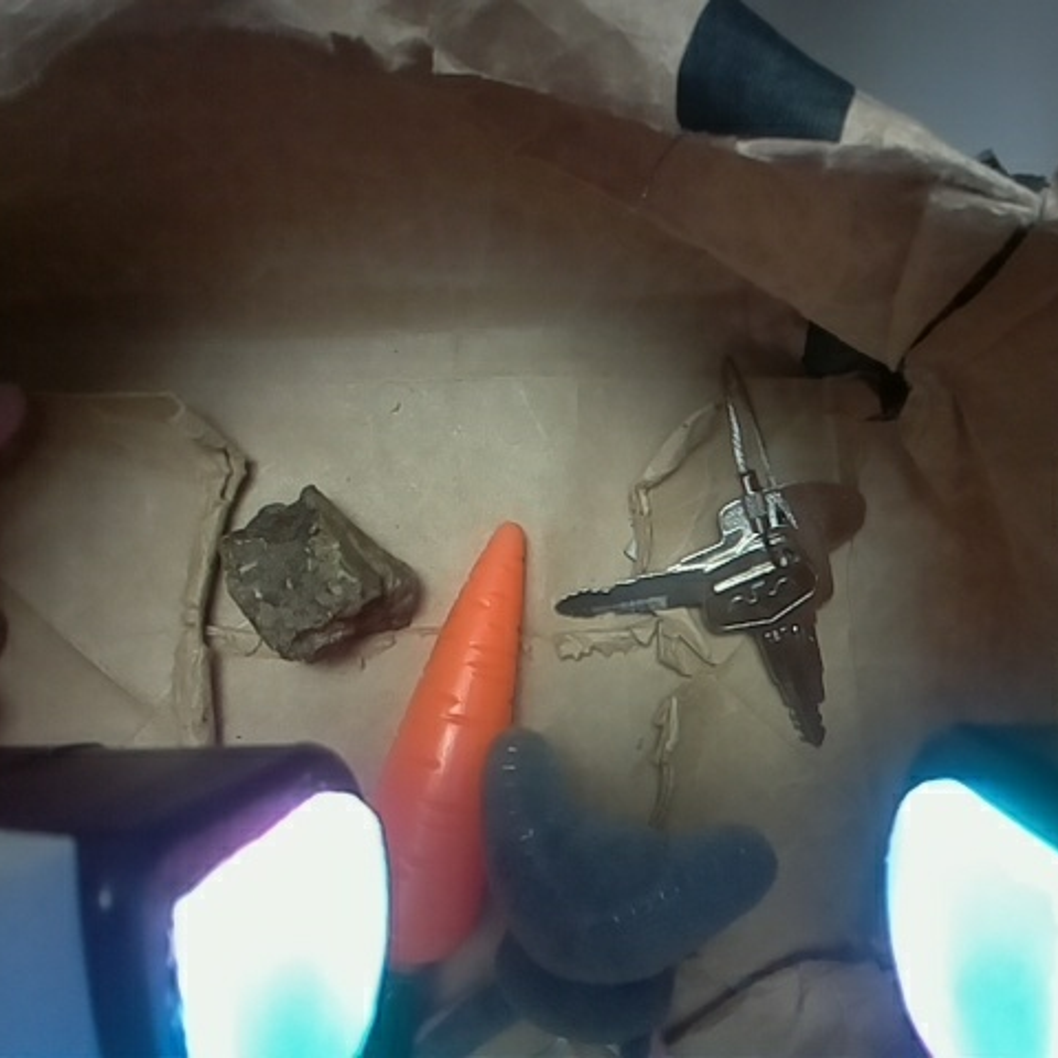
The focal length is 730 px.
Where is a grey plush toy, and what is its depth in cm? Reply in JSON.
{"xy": [622, 869], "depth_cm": 13.5}
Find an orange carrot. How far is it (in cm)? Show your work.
Position in the image: (461, 726)
Edges: (409, 965), (476, 561)
Size in the image = sqrt((476 - 409)^2 + (965 - 561)^2) = 410 px
Actual size ≈ 8.7 cm
Depth = focal length * actual size / size in the image = 730 * 8.7 / 410 = 15.5 cm
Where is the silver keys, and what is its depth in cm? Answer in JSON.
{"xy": [739, 578], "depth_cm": 18.6}
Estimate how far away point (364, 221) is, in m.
0.156
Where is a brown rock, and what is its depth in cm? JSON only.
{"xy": [311, 574], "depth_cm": 14.6}
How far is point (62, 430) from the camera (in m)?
0.154
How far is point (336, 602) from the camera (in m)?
0.144
